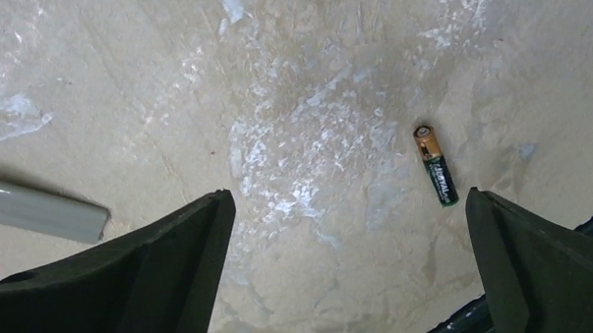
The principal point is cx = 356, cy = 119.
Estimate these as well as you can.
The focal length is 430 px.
Output the position of the battery relative to the camera: x, y, z in centimetres, axes x right, y down, z forward. -> (3.1, 0.6, 19.4)
Give the coordinates of the grey cover strip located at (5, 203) relative to where the fingertips meet when the gripper is closed, in centimetres, camera axes x right, y down, z forward. -> (-15.9, 1.3, 4.6)
